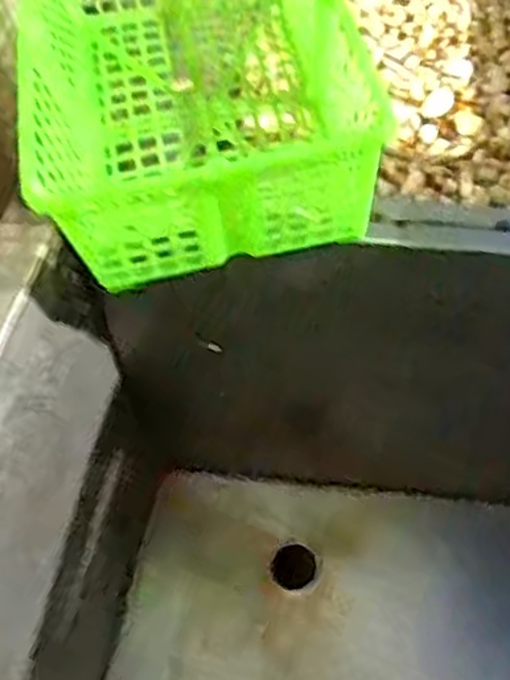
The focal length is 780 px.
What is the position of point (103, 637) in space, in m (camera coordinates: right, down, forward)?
(-0.139, 0.276, 0.759)

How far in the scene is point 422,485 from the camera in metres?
0.824

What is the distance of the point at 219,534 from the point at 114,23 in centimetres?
49.7

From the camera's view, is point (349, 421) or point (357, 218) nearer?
point (357, 218)

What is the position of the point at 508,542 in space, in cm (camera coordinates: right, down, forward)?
(25.8, 20.6, 78.5)

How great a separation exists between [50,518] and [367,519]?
0.348m

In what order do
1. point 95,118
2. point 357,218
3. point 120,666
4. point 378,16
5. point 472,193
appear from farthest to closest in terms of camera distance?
point 378,16 > point 472,193 > point 120,666 > point 95,118 > point 357,218

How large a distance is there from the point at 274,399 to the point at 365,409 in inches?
3.71

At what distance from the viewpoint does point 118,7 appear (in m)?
0.683

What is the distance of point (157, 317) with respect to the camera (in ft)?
2.535

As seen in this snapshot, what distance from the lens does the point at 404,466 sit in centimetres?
81.8

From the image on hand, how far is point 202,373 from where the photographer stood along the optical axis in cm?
80.9

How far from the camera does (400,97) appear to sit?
1.001 meters

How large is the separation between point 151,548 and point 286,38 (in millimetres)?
503

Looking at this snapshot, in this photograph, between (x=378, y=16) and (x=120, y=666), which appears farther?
(x=378, y=16)

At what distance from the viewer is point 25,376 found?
54.1 cm

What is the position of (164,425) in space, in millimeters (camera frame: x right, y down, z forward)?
(-94, 90, 847)

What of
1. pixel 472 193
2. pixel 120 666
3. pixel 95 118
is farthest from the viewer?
pixel 472 193

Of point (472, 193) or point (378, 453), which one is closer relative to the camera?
point (378, 453)

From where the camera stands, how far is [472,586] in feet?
2.546

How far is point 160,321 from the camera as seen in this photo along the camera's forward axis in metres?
0.777

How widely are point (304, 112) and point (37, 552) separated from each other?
38.7 centimetres

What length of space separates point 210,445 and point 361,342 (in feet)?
0.711
